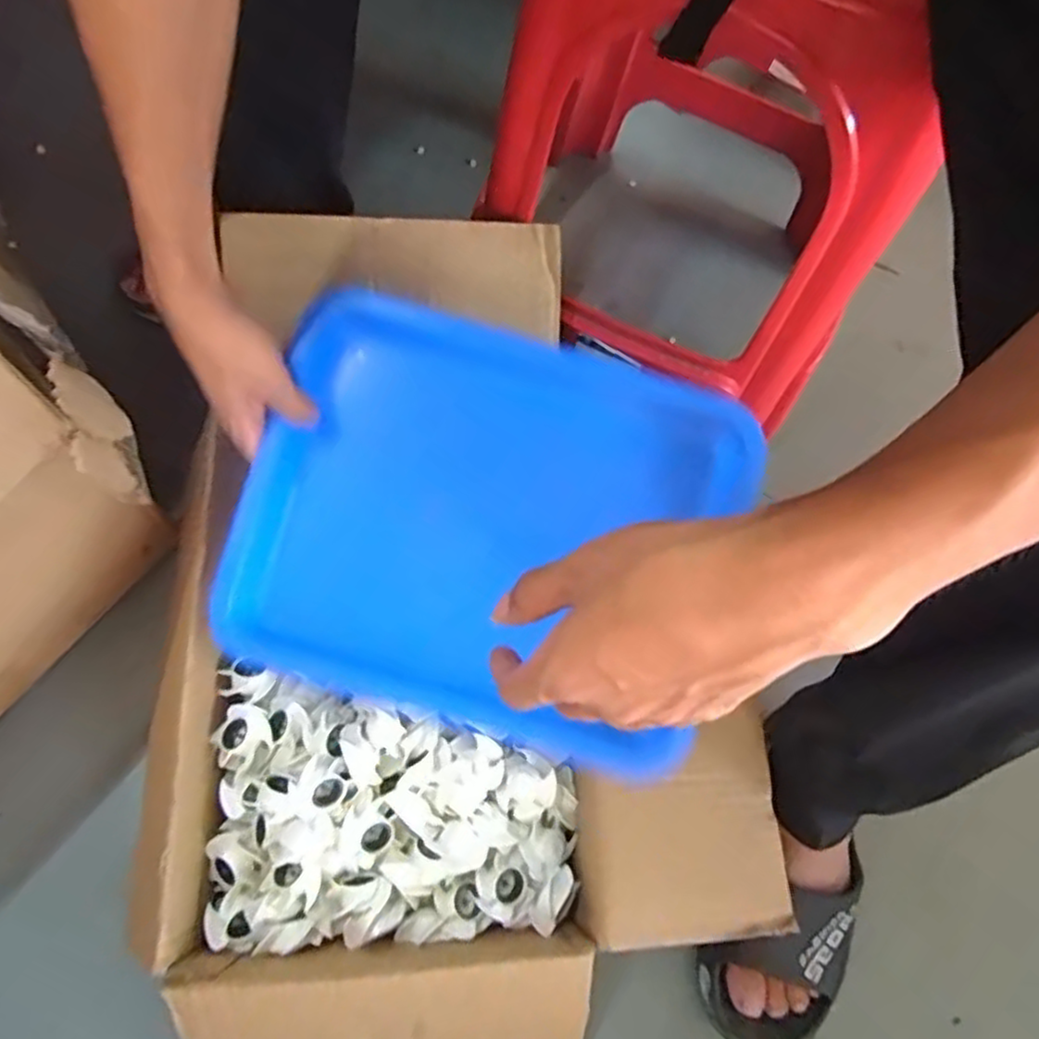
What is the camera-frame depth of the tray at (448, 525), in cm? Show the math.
Opposite edges: (212, 581), (693, 728)
Actual span parallel to the image plane ≈ 36.4 cm
Apparent span = √((693 - 212)² + (728 - 581)²) = 503 px
Focal length ≈ 700 px
Depth = focal length × actual span / apparent span = 700 × 36.4 / 503 = 50.7 cm
